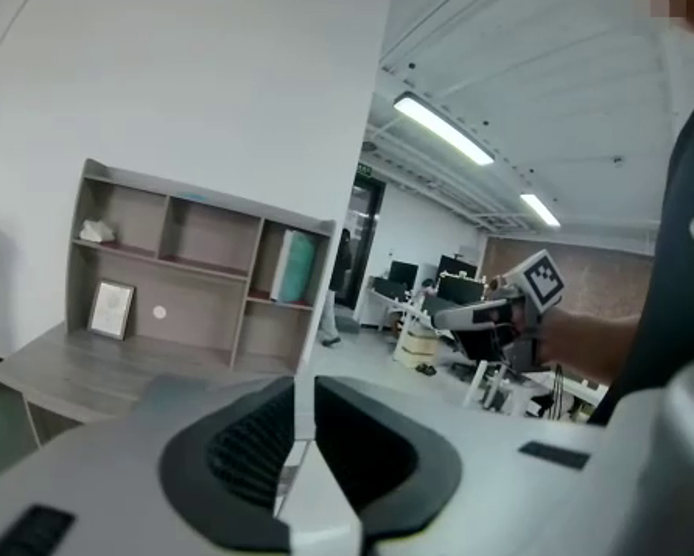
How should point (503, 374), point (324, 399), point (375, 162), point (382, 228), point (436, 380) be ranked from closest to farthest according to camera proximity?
point (324, 399), point (503, 374), point (436, 380), point (375, 162), point (382, 228)

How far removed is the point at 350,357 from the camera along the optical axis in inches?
114.46

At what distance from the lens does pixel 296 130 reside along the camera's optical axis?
80.9 centimetres

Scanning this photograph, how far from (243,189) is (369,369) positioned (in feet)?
8.216

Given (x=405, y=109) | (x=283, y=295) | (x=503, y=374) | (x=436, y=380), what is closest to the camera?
(x=283, y=295)

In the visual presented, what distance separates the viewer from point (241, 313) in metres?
0.731

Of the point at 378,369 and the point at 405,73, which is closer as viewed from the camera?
the point at 405,73

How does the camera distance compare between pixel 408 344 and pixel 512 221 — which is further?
pixel 512 221

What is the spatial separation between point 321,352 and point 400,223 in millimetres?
2572

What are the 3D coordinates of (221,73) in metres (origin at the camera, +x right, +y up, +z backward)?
(-0.447, 0.787, -0.625)

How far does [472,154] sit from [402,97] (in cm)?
97.0

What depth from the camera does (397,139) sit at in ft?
8.567

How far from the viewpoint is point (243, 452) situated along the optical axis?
6.7 centimetres

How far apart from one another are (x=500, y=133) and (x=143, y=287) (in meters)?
3.303

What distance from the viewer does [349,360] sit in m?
2.817

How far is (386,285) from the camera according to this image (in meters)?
3.738

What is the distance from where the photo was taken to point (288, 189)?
0.841 metres

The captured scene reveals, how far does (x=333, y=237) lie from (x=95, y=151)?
95.8cm

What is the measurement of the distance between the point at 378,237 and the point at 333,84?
313.5cm

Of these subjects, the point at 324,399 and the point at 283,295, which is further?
the point at 283,295

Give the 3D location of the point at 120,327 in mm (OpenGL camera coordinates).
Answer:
(-791, -195, -592)

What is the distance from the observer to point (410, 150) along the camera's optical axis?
2.816 metres

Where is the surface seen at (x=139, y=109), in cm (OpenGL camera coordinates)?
(-72.6, 61.6, -51.8)
